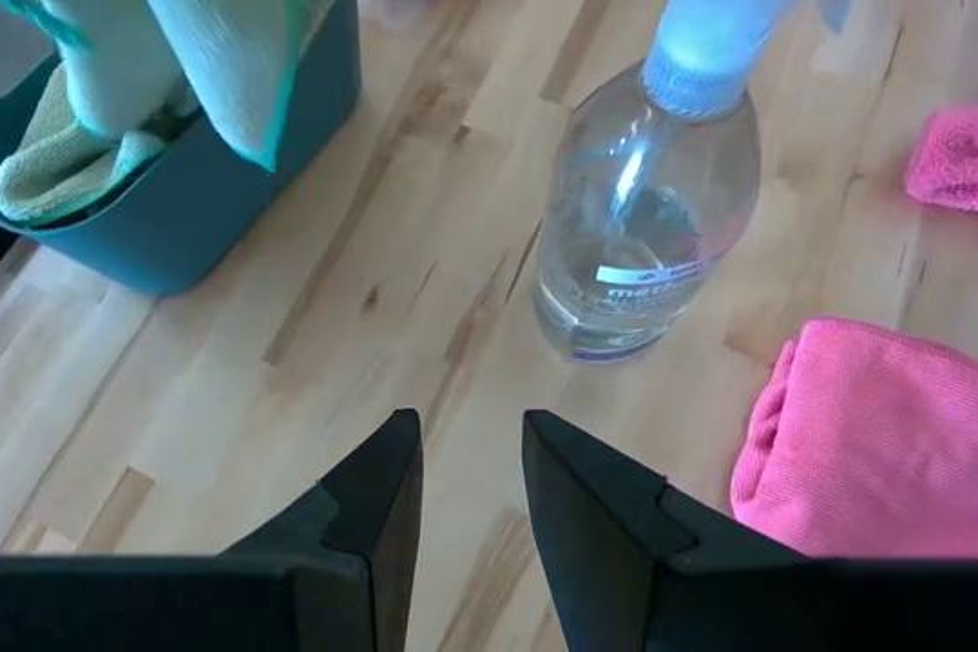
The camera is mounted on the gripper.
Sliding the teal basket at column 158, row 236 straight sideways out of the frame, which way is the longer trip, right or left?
right
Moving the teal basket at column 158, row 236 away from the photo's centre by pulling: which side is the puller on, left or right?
left
